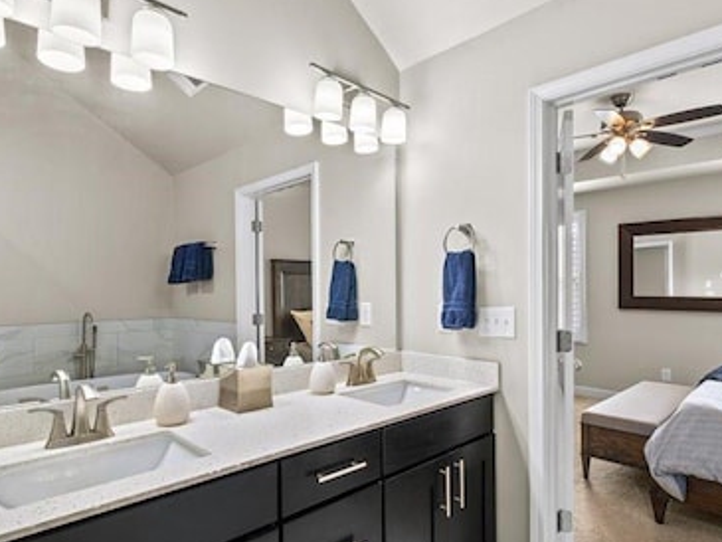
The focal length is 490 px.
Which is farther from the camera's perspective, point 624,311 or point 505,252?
point 624,311

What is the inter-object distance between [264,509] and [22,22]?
147cm

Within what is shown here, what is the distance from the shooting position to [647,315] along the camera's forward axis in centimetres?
488

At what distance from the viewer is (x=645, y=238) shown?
4873 mm

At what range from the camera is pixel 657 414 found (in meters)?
2.77

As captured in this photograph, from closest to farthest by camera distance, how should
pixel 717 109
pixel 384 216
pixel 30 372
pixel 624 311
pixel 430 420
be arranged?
pixel 30 372 < pixel 430 420 < pixel 384 216 < pixel 717 109 < pixel 624 311

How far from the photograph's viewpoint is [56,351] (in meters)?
1.50

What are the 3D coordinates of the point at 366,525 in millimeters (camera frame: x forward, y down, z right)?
(1485, 773, 26)

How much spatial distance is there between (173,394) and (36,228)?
0.60m

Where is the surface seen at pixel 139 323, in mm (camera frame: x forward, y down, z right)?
(1654, 172, -701)

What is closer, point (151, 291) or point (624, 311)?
point (151, 291)

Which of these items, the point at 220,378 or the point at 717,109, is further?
the point at 717,109

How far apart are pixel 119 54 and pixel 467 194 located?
1346 mm

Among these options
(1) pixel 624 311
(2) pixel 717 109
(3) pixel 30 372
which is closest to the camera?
(3) pixel 30 372

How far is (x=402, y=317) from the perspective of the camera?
2372 millimetres

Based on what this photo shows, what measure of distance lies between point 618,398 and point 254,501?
283cm

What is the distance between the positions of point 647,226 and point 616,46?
379 cm

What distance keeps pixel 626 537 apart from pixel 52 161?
2879 mm

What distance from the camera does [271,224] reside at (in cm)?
202

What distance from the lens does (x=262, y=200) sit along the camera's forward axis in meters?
1.99

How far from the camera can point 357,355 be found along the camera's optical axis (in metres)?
2.20

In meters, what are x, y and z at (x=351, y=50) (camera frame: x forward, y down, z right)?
(2.25, -0.99, -0.03)

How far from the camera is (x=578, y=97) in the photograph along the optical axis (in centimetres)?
181
